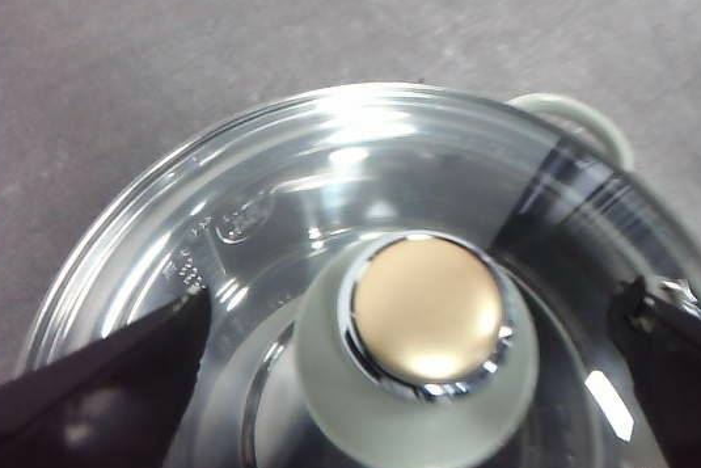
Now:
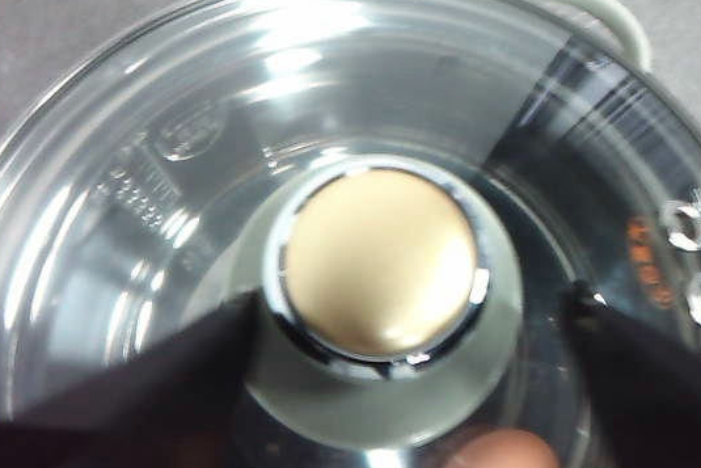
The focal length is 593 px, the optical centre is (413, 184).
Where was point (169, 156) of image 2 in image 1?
[225, 239]
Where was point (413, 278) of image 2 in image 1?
[452, 324]
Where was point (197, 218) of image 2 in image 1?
[244, 293]
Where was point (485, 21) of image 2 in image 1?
[492, 127]
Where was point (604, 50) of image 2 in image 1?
[591, 151]
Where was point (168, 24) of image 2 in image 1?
[236, 129]
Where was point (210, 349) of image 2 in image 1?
on the gripper
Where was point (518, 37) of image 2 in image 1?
[519, 140]
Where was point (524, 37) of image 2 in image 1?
[525, 140]
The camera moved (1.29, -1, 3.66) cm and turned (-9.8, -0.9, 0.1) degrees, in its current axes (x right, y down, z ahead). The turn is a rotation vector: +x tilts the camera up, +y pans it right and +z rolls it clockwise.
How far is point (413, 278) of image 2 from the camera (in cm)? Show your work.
In image 1: (452, 324)
Lens distortion: small
Corrected for the turn = (452, 324) rotated by (9.8, 0.9, -0.1) degrees = (460, 220)
Disparity in y = 220 - 278 = -58 px
Pixels from centre = 220 - 184 = 36 px
Depth = (focal length * move down - pixels from centre * move ahead) / disparity = (593 * (-1) - 36 * 3.66) / (-58) = (-593 - 131.76) / (-58) = -724.76 / (-58) = 12.5 cm
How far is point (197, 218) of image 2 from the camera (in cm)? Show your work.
In image 1: (244, 293)
Lens distortion: small
Corrected for the turn = (244, 293) rotated by (9.8, 0.9, -0.1) degrees = (257, 190)
Disparity in x = 257 - 197 = 60 px
Pixels from centre = 257 - 413 = -156 px
Depth = (focal length * move right - pixels from centre * move ahead) / disparity = (593 * 1.29 - (-156) * 3.66) / 60 = (764.97 - (-570.96)) / 60 = 1335.93 / 60 = 22.3 cm
